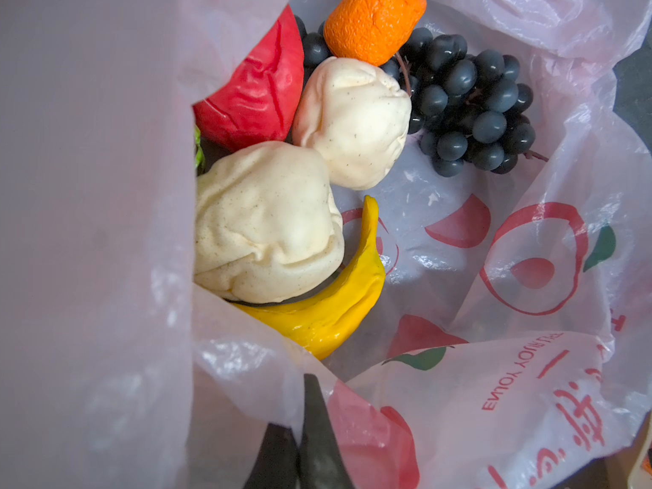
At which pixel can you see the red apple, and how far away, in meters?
[258,94], 0.124 meters

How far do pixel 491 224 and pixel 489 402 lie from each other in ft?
0.479

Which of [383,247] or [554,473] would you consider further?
[383,247]

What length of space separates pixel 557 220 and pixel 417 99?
4.21 inches

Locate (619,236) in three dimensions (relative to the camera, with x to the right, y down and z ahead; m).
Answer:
(0.152, -0.004, 0.164)

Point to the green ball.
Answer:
(198, 147)

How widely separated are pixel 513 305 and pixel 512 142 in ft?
0.315

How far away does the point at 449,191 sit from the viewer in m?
0.228

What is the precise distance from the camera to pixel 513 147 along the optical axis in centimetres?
19.4

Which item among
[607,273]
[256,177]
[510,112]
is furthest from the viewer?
[510,112]

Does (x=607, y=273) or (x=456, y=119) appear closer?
(x=607, y=273)

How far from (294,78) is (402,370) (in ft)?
0.466

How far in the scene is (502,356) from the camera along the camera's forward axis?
143 mm

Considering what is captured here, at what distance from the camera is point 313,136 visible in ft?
0.458

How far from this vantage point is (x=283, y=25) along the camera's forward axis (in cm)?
12.3

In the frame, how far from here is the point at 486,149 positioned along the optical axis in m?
0.196

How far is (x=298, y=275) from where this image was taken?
0.365 feet

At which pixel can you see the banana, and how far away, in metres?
(337, 302), 0.146 metres

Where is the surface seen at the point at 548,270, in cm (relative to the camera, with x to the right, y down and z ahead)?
(12.6, 1.4, 17.7)

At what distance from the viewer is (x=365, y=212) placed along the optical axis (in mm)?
176
